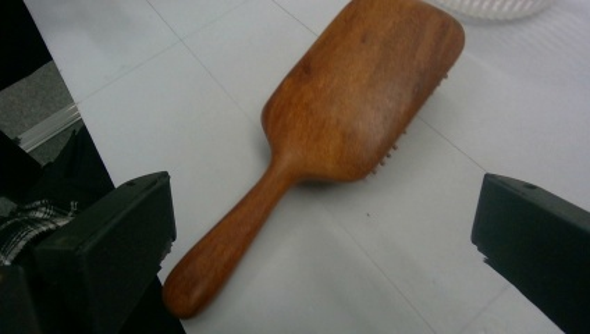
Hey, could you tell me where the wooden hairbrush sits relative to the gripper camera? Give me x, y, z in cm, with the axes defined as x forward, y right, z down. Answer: 17.3, 3.0, -3.8
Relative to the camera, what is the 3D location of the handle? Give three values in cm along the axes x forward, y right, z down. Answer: 16.6, -5.2, 6.0
